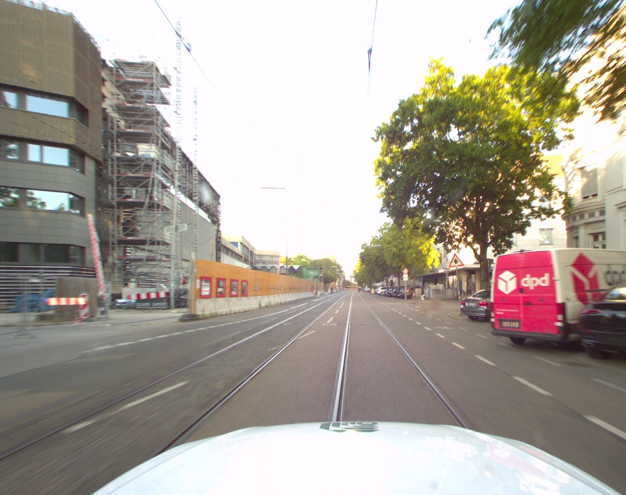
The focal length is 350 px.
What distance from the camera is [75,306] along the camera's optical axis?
56.3 feet

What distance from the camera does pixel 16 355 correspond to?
8888mm

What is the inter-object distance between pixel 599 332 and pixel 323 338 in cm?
662

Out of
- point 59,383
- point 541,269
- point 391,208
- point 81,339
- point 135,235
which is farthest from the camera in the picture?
point 135,235

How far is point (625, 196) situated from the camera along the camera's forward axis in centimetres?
1442

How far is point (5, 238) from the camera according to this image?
24.2m

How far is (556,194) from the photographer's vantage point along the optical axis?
1342 cm

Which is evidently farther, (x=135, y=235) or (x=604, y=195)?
(x=135, y=235)

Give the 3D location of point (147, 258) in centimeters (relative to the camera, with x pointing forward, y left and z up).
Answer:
(3025, 1330, -105)

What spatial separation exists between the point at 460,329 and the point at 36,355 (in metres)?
12.3

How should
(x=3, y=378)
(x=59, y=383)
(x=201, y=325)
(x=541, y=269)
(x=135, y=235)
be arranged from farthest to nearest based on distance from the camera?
(x=135, y=235)
(x=201, y=325)
(x=541, y=269)
(x=3, y=378)
(x=59, y=383)

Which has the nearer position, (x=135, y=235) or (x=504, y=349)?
(x=504, y=349)

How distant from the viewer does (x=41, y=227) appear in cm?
2487

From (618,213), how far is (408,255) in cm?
2337

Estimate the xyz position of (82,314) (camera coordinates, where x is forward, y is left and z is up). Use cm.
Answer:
(1691, 1042, -312)

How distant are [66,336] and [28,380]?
6.68 metres

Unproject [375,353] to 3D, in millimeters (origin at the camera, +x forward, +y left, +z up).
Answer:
(7640, -1431, -2354)

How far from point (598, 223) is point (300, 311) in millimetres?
16568

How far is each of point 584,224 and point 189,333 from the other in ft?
63.6

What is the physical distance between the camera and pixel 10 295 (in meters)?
23.9

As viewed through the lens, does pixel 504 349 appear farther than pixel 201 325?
No

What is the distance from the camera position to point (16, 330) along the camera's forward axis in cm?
1403

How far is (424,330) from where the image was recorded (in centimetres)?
1192
